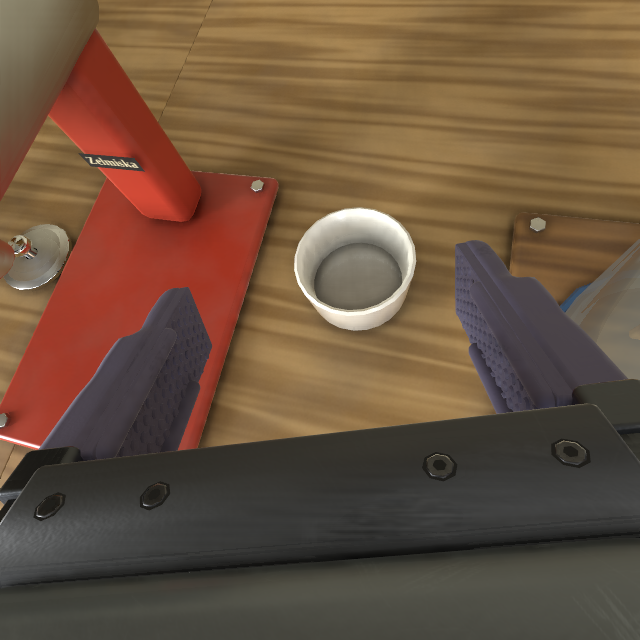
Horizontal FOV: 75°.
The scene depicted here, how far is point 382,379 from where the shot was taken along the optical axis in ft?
0.967

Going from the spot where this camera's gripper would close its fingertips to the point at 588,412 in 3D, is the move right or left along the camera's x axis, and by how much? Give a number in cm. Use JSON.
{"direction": "right", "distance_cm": 3.9}

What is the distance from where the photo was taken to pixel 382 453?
0.063 meters

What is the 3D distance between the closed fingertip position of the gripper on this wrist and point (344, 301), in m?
0.161

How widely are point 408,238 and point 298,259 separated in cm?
7.7

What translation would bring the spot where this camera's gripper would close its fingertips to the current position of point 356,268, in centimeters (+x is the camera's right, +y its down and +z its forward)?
(2.7, -3.2, 16.8)

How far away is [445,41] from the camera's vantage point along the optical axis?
0.397 m

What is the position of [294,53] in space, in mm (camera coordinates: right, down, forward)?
(-26, -273, 424)

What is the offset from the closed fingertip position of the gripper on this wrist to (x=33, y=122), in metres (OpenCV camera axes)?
(-0.137, -0.085, 0.042)

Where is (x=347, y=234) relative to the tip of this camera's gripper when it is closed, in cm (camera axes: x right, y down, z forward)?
(2.0, -5.8, 16.6)

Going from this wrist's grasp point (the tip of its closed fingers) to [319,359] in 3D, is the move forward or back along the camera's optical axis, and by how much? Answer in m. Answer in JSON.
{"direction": "forward", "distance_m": 0.154}

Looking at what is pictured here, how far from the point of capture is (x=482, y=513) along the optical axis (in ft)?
0.172

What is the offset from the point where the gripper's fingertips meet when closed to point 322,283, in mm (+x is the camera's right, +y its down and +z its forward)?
(0, -21, 168)

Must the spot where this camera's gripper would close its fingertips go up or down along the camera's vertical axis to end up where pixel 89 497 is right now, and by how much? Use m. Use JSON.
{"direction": "down", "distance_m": 0.036}

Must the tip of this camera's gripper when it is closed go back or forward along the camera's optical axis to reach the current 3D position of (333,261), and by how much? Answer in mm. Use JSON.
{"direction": "forward", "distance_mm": 174}

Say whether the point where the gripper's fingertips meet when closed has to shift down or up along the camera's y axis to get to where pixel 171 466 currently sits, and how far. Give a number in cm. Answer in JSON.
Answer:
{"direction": "down", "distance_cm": 3.2}

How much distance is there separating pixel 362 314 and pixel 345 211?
0.081 metres

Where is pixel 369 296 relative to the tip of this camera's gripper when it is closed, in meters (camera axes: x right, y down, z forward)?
(0.036, -0.010, 0.158)

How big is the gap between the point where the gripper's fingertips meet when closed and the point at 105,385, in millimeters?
78

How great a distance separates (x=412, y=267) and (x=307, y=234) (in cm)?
7.8
